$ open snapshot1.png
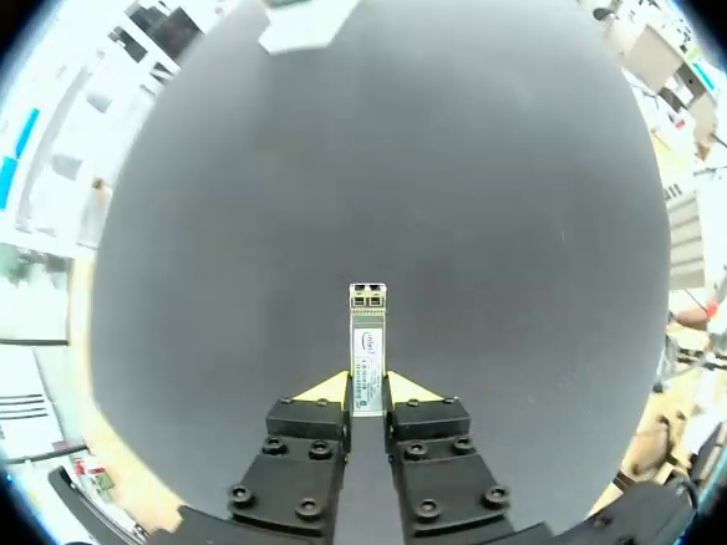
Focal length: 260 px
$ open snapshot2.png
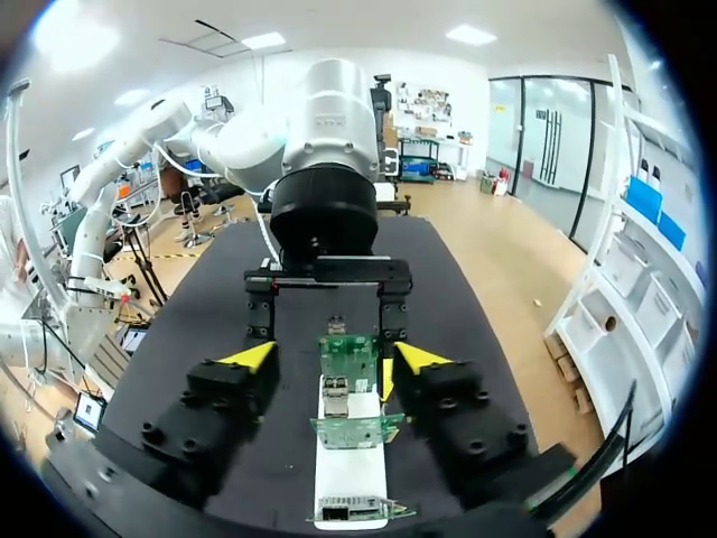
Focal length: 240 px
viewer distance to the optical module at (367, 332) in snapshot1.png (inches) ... 4
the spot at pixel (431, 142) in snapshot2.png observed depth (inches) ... 131
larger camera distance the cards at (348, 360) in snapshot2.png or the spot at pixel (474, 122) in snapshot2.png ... spot at pixel (474, 122) in snapshot2.png
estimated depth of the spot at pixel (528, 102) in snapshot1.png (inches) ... 6
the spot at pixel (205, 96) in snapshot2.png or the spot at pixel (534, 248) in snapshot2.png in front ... spot at pixel (534, 248) in snapshot2.png
